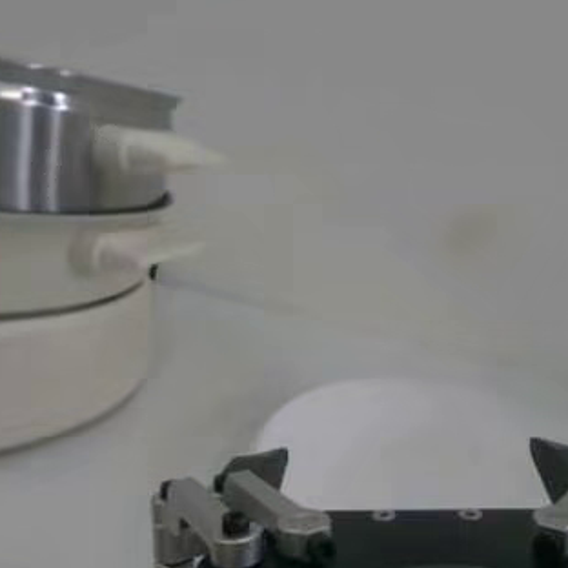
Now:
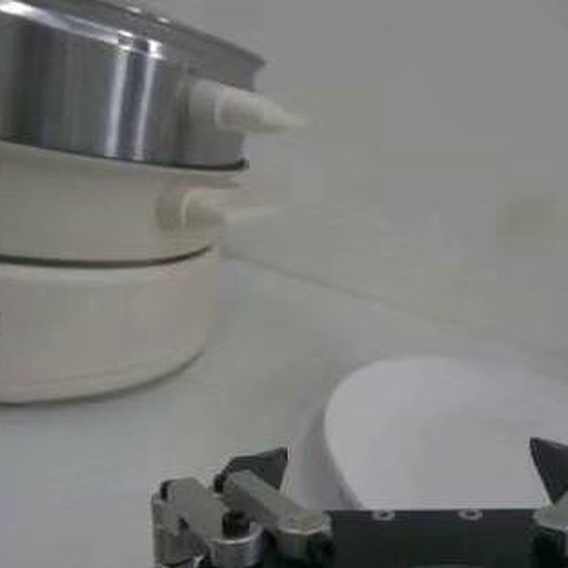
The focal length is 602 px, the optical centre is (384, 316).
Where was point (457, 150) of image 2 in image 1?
[398, 169]
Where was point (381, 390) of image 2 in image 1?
[320, 418]
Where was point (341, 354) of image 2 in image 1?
[286, 380]
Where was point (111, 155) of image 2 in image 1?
[22, 208]
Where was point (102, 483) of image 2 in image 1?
[26, 537]
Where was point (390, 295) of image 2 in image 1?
[340, 315]
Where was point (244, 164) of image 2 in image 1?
[168, 200]
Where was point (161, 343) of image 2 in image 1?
[90, 387]
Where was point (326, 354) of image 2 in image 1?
[271, 381]
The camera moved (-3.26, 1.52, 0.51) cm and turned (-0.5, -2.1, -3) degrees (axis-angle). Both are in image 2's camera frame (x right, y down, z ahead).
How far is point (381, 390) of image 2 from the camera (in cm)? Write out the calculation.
Same point in image 1: (320, 418)
Lens distortion: small
With the camera's turn undone = (320, 418) rotated by (0.5, 2.1, 3) degrees = (337, 409)
Disparity in x = 337 - 381 = -44 px
Pixels from centre = 337 - 384 = -47 px
Depth = (focal length * move right - pixels from centre * move ahead) / disparity = (602 * (-3.26) - (-47) * 0.51) / (-44) = (-1962.52 - (-23.97)) / (-44) = -1938.55 / (-44) = 44.1 cm
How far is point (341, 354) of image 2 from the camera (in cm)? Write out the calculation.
Same point in image 1: (286, 380)
Lens distortion: small
With the camera's turn undone = (286, 380) rotated by (0.5, 2.1, 3) degrees = (306, 370)
Disparity in x = 306 - 341 = -35 px
Pixels from centre = 306 - 384 = -78 px
Depth = (focal length * move right - pixels from centre * move ahead) / disparity = (602 * (-3.26) - (-78) * 0.51) / (-35) = (-1962.52 - (-39.78)) / (-35) = -1922.74 / (-35) = 54.9 cm
